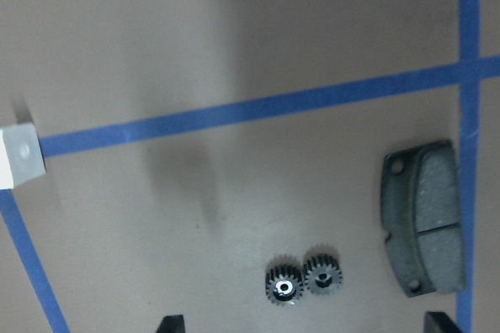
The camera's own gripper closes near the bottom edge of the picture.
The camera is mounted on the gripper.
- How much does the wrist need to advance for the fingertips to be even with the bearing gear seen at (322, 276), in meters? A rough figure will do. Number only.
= 0.06
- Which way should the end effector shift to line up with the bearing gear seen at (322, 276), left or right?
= right
